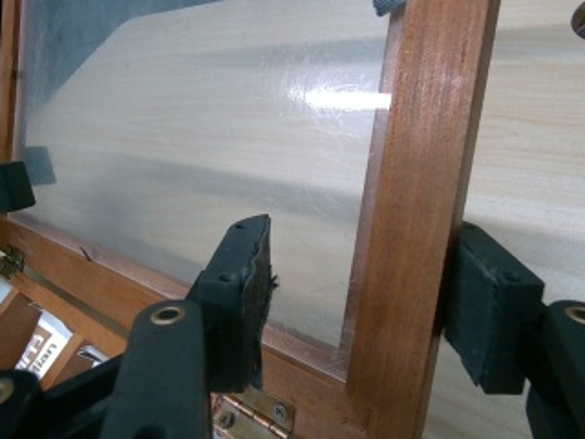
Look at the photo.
Estimate how far from the lens the spot at pixel x=434, y=231 is. No need to be exact. Reply in plain English.
The camera is 8cm from the spot at pixel x=434, y=231.
Does the camera see the spot at pixel x=439, y=191 at a greater distance than the spot at pixel x=70, y=299?
No.
Under 3cm from the camera, the spot at pixel x=138, y=350?
No.
